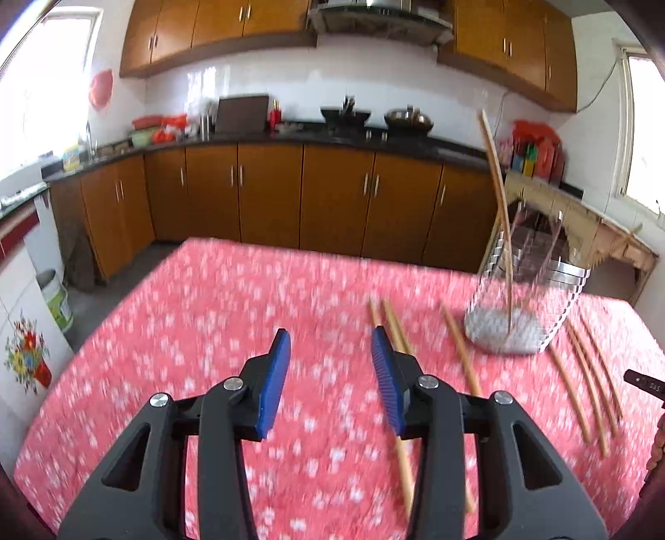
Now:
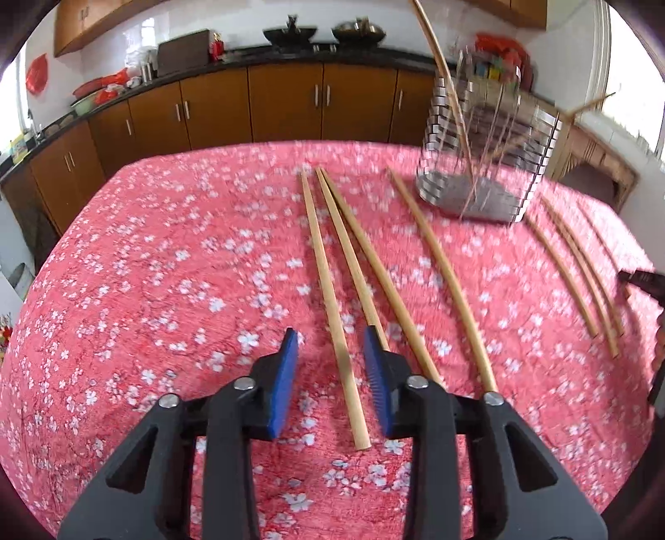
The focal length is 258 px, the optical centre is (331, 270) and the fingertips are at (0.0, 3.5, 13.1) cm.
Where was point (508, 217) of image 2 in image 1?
[534, 348]
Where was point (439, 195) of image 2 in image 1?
[481, 331]
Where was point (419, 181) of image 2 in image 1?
[467, 319]
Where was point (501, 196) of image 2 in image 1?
[530, 327]
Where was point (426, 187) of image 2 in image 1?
[471, 324]
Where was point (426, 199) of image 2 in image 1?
[470, 335]
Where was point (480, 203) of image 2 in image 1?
[513, 337]
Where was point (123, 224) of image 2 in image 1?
[201, 318]
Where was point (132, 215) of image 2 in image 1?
[210, 310]
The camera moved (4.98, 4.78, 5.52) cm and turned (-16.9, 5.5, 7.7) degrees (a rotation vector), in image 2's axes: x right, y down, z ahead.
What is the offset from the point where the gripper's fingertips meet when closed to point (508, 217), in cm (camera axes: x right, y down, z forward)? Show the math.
In image 1: (534, 348)
Lens distortion: too large to triangulate
Estimated depth ≈ 22.8 cm
Right of the camera ≈ 19.3 cm
Down from the camera ≈ -5.8 cm
Offset = (right, down, depth) − fingertips = (19.3, -5.8, 22.8) − (0.0, 3.5, 13.1) = (19.3, -9.3, 9.7) cm
Would closing now pinch that exact spot? no
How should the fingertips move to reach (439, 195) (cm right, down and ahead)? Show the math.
In image 1: (481, 331)
Lens distortion: too large to triangulate
Estimated depth ≈ 23.0 cm
Right of the camera ≈ 10.6 cm
Down from the camera ≈ -7.4 cm
Offset = (right, down, depth) − fingertips = (10.6, -7.4, 23.0) − (0.0, 3.5, 13.1) = (10.6, -10.9, 9.9) cm
Would closing now pinch that exact spot? no
